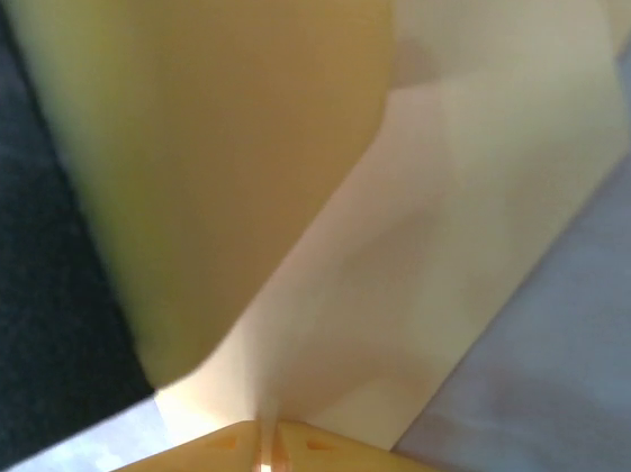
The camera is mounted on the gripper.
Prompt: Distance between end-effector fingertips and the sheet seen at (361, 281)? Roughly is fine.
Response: 4 cm

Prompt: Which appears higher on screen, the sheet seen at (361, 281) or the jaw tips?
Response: the sheet seen at (361, 281)

